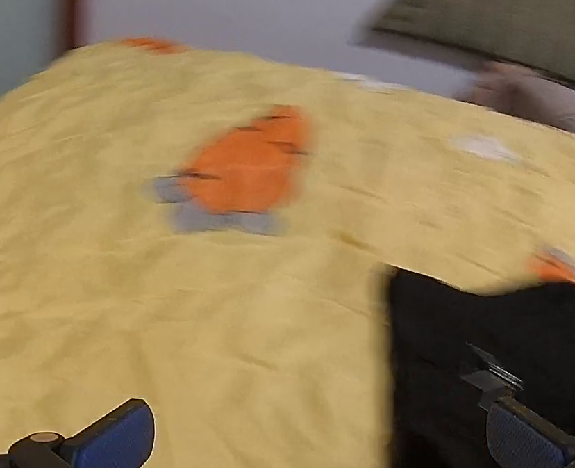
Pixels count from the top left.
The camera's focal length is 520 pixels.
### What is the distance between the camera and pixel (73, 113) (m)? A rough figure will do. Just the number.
0.45

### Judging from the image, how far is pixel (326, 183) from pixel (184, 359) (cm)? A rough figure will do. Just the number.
21

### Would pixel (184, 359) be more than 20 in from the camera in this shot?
No.

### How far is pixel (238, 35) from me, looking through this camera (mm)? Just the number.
1252

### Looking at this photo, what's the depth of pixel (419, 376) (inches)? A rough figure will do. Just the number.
10

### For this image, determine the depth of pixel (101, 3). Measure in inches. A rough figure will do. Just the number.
48

